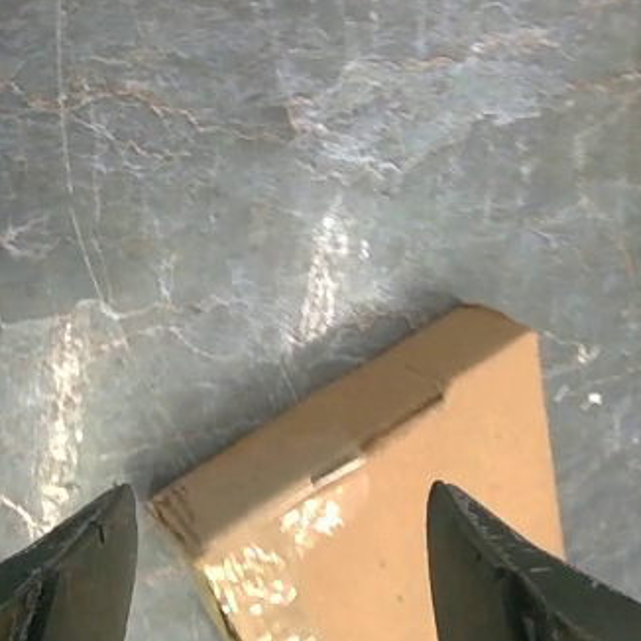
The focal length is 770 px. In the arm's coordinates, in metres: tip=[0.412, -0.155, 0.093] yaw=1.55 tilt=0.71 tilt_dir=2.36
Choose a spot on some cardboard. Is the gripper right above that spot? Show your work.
Cardboard: at (299, 525)
Going straight down, the gripper lands at: (129, 385)
Offset right in the picture ≈ 0.036 m
Offset up in the picture ≈ -0.040 m
Picture right, in the arm's axes = (cos(yaw), sin(yaw)) = (cos(1.55), sin(1.55)) = (0.021, 1.000)
Picture up, in the arm's axes = (-sin(yaw), cos(yaw)) = (-1.000, 0.021)
Move = offset right × picture right + offset up × picture up = 0.036 × (0.021, 1.000) + (-0.040) × (-1.000, 0.021) = (0.041, 0.035) m
Target = tip + move = (0.412, -0.155) + (0.041, 0.035) = (0.453, -0.120) m
Distance to move = √(0.041² + 0.035²) = 0.054 m
Lined up (within 0.02 m)? 0.054 ≥ 0.02, so no
